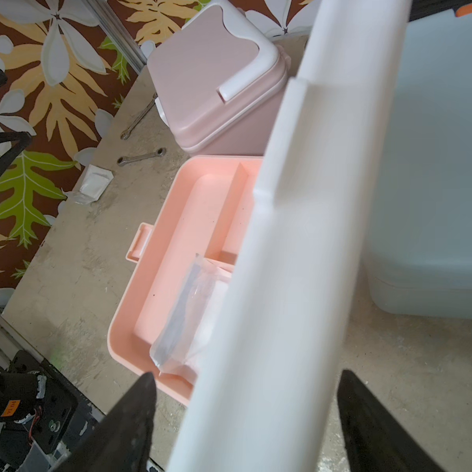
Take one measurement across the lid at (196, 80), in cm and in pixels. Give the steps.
Physical size ≈ 14.9 cm
Edges: (160, 107), (261, 34)
Size in the image = √((261 − 160)² + (107 − 34)²) = 125 px
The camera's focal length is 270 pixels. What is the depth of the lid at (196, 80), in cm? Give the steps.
Depth = focal length × physical size ÷ size in the image = 270 × 14.9 ÷ 125 = 32.2 cm
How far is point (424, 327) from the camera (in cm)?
27.0
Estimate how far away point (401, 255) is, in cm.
16.3
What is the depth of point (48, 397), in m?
0.427
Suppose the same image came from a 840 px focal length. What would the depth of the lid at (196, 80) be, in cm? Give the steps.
Depth = focal length × physical size ÷ size in the image = 840 × 14.9 ÷ 125 = 100.1 cm
